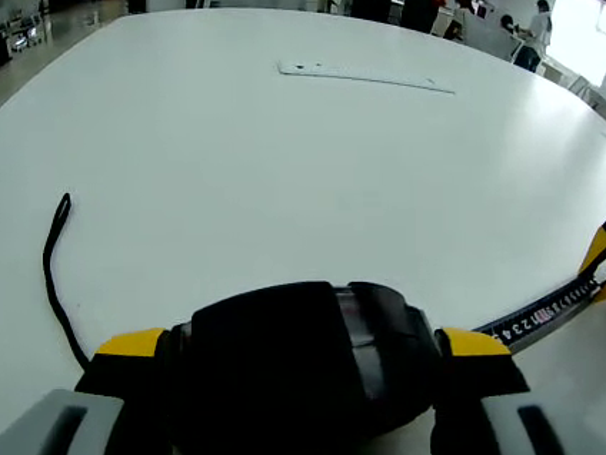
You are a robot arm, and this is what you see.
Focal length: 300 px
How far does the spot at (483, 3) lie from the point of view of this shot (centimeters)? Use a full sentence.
The z-distance from the camera to the spot at (483, 3) is 272.9 cm.

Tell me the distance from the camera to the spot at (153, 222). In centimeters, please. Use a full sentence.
The camera sees the spot at (153, 222) at a depth of 17.4 cm.

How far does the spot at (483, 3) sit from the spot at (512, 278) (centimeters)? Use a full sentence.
Measured point to point, the spot at (512, 278) and the spot at (483, 3) are 464.3 cm apart.

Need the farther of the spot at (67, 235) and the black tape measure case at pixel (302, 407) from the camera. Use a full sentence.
Of the spot at (67, 235) and the black tape measure case at pixel (302, 407), the more distant from the viewpoint is the spot at (67, 235).

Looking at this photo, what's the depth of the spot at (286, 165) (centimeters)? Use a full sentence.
The spot at (286, 165) has a depth from the camera of 22.8 cm.

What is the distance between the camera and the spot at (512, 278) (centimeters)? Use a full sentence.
Looking through the camera, the spot at (512, 278) is about 17.9 cm away.

